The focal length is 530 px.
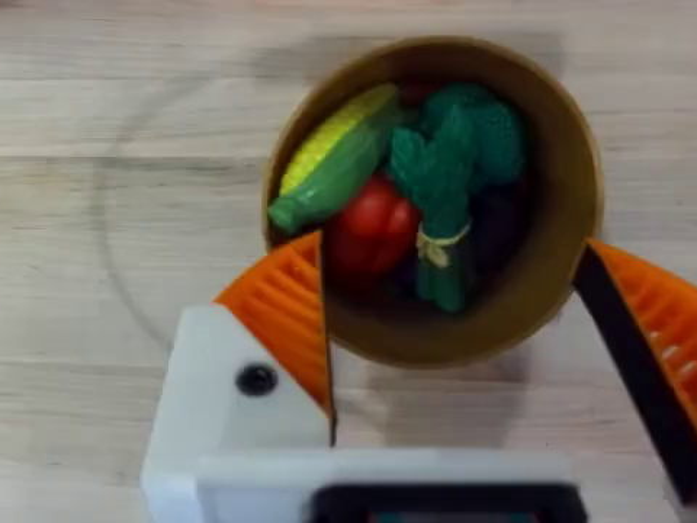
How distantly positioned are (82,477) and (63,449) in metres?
0.023

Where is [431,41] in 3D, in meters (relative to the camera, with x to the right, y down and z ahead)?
(0.035, -0.093, 0.226)

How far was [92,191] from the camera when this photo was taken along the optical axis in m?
0.342

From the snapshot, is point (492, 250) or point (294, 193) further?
point (492, 250)

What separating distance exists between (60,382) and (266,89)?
0.782 feet

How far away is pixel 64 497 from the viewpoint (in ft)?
1.163

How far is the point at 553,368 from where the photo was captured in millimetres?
332

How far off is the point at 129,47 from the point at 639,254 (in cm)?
33.8

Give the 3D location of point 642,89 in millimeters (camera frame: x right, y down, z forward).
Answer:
(169, -99, 315)

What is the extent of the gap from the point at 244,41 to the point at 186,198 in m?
0.104

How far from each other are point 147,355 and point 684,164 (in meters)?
0.349

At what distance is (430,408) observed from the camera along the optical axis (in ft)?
1.107

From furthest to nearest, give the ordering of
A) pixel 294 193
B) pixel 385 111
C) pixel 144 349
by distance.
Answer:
pixel 144 349 → pixel 385 111 → pixel 294 193

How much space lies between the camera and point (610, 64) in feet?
1.034

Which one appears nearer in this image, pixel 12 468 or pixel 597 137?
pixel 597 137

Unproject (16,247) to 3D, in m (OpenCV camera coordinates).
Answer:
(-0.223, -0.009, 0.345)

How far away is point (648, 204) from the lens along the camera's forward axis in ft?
1.052

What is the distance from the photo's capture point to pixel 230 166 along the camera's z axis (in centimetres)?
33.1

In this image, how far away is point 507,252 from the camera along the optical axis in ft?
0.950

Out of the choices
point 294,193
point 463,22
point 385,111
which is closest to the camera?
point 294,193

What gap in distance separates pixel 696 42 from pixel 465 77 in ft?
0.508

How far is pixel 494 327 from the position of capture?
0.252 m

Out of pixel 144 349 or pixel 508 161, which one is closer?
pixel 508 161
